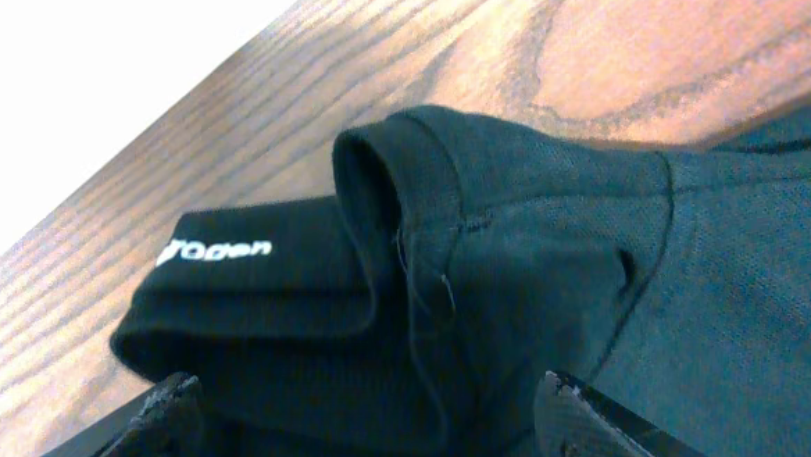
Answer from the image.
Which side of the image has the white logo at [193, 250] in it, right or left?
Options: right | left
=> left
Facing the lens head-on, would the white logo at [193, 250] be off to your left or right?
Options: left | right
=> right
